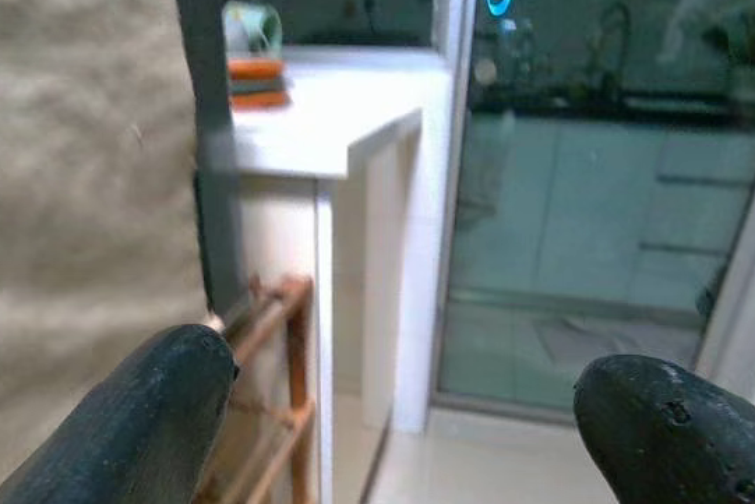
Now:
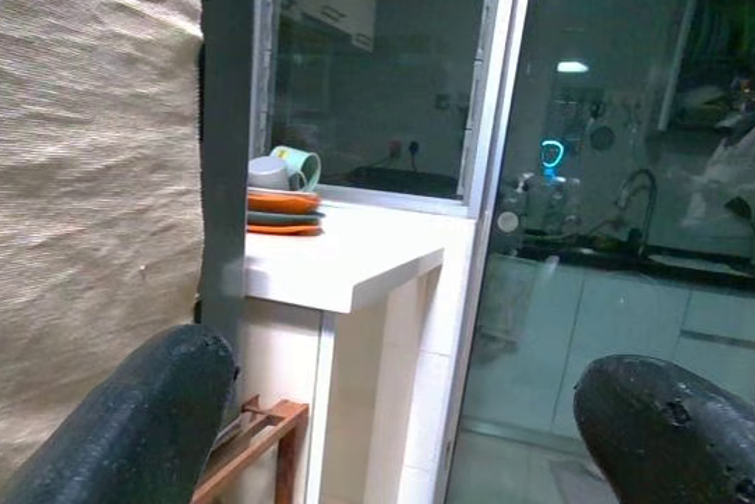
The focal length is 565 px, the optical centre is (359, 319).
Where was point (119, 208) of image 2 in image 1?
[102, 59]
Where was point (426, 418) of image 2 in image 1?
[417, 287]
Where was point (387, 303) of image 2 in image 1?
[367, 172]
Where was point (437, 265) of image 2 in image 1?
[416, 126]
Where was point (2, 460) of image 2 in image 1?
[38, 351]
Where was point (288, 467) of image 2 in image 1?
[299, 343]
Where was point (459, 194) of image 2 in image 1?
[435, 43]
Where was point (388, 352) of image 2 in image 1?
[378, 222]
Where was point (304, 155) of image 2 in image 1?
[261, 13]
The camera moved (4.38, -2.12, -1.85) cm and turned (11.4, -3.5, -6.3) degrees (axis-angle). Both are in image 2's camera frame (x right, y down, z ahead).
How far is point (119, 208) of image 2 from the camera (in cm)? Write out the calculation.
Match in image 1: (102, 59)
Lens distortion: small
With the camera's turn undone = (102, 59) rotated by (-11.4, 3.5, 6.3) degrees = (180, 168)
Shift in x = 180 - 119 = 61 px
Pixels from centre = 180 - 359 = -179 px
Depth = (focal length * move right - pixels from centre * move ahead) / shift = (565 * 4.38 - (-179) * (-1.85)) / 61 = (2474.7 - 331.15) / 61 = 2143.55 / 61 = 35.1 cm
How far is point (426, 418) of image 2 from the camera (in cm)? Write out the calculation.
Match in image 1: (417, 287)
Lens distortion: small
With the camera's turn undone = (417, 287) rotated by (-11.4, 3.5, 6.3) degrees = (450, 409)
Shift in x = 450 - 426 = 24 px
Pixels from centre = 450 - 359 = 91 px
Depth = (focal length * move right - pixels from centre * move ahead) / shift = (565 * 4.38 - 91 * (-1.85)) / 24 = (2474.7 - (-168.35)) / 24 = 2643.05 / 24 = 110.1 cm
